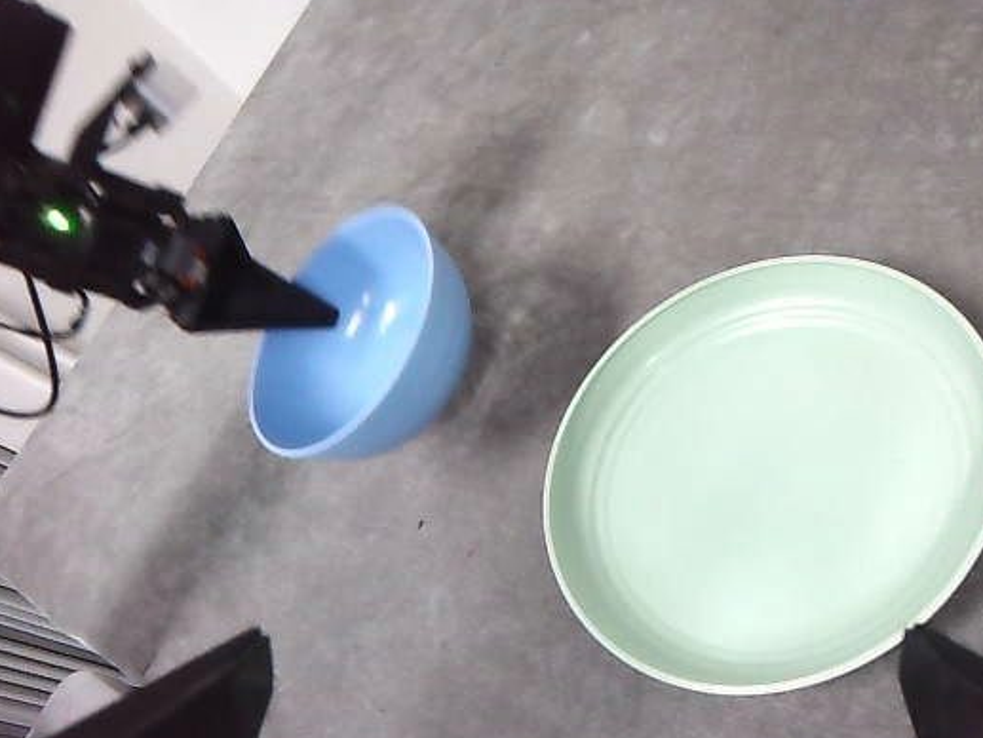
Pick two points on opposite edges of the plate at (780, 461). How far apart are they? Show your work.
Actual size: about 19.4 cm
Opposite edges: (588, 630), (965, 319)
Apparent size = sqrt((965 - 588)^2 + (630 - 319)^2) = 489 px
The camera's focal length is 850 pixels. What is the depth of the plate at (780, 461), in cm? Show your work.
Depth = focal length * actual size / apparent size = 850 * 19.4 / 489 = 33.7 cm
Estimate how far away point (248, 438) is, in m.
0.586
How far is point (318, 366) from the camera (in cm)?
48.8
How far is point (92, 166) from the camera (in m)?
0.398
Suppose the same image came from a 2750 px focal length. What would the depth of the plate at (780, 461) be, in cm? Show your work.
Depth = focal length * actual size / apparent size = 2750 * 19.4 / 489 = 109.1 cm
